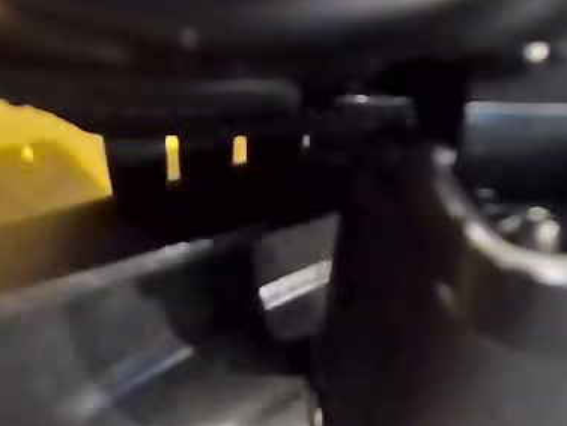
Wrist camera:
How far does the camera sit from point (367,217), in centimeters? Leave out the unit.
5.9
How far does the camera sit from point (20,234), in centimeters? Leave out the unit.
8.2
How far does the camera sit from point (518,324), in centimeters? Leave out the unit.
4.8
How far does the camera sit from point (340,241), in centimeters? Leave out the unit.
6.8
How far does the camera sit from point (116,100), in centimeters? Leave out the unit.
5.4
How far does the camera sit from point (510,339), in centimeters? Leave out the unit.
4.9
